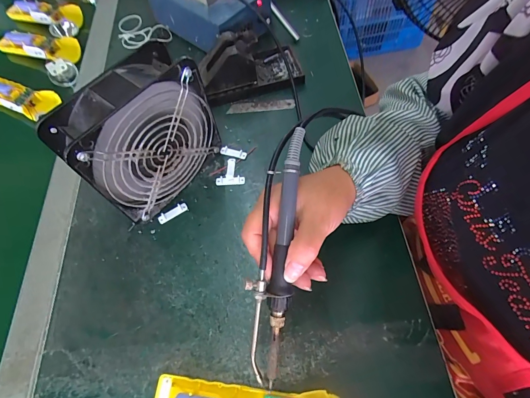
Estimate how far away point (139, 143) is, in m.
0.311
